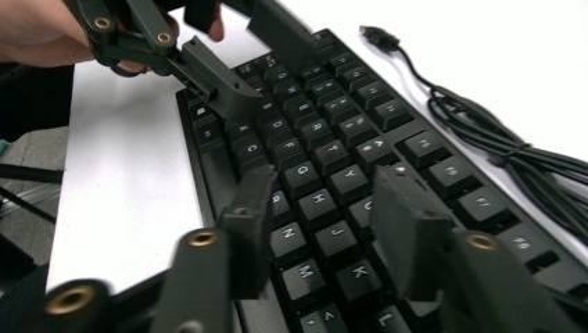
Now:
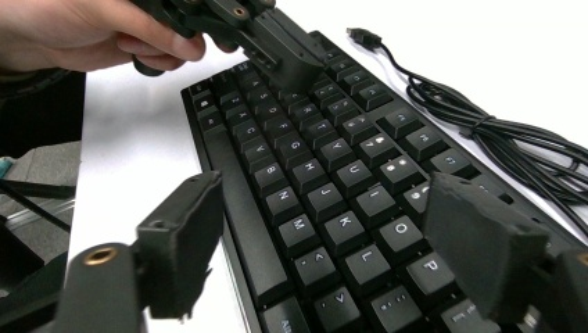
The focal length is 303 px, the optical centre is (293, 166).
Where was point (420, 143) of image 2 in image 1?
[447, 178]
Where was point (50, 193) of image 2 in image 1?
[46, 178]
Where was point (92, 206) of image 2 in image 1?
[75, 224]
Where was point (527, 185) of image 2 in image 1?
[568, 229]
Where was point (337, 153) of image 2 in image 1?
[351, 183]
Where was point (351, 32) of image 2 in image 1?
[365, 31]
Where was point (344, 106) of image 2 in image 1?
[359, 124]
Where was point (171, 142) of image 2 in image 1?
[164, 152]
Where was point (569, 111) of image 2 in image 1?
out of view
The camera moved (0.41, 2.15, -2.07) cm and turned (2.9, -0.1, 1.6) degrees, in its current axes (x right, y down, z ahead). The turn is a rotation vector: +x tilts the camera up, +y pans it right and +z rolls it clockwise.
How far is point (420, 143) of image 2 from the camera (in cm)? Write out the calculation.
Match in image 1: (447, 178)
Lens distortion: small
Corrected for the turn = (447, 178) rotated by (-2.9, 0.1, -1.6) degrees = (449, 189)
Parallax in y = 189 - 143 = 46 px
Pixels from centre = 189 - 166 = 23 px
Depth = (focal length * move down - pixels from centre * move ahead) / parallax = (303 * 2.15 - 23 * (-2.07)) / 46 = (651.45 - (-47.61)) / 46 = 699.06 / 46 = 15.2 cm
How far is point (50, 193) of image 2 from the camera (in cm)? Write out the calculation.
Match in image 1: (46, 178)
Lens distortion: small
Corrected for the turn = (46, 178) rotated by (-2.9, 0.1, -1.6) degrees = (47, 200)
Parallax in y = 200 - 193 = 7 px, too small to triangulate
Depth: about 109.5 cm
